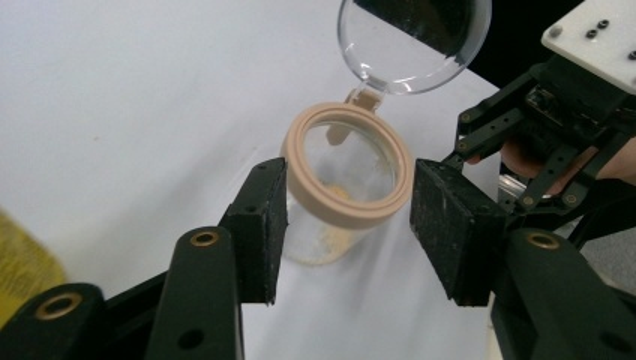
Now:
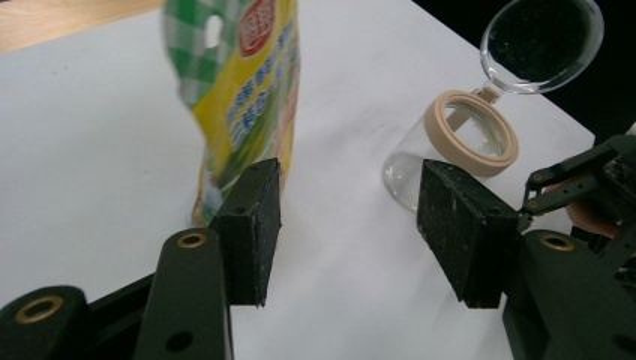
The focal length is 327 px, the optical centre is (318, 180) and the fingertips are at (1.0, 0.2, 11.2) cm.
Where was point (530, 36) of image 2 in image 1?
[402, 15]
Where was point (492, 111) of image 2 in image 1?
[375, 123]
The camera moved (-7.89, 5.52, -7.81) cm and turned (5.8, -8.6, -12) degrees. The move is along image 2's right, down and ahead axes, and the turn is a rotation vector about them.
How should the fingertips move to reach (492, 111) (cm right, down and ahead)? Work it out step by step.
In image 1: (375, 123)
Lens distortion: small
Without the rotation = (375, 123) rotated by (-5.8, 8.6, 12) degrees = (434, 173)
Shift in y = 173 - 111 = 62 px
Pixels from centre = 173 - 180 = -7 px
Depth = (focal length × move down - pixels from centre × move ahead) / shift = (327 × 5.52 - (-7) × (-7.81)) / 62 = (1805.04 - 54.67) / 62 = 1750.37 / 62 = 28.2 cm
Right of the camera ≈ 15.2 cm
Down from the camera ≈ -6.0 cm
Offset = (right, down, depth) - fingertips = (15.2, -6.0, 28.2) - (1.0, 0.2, 11.2) = (14.2, -6.2, 17.0) cm
Between the fingers? no
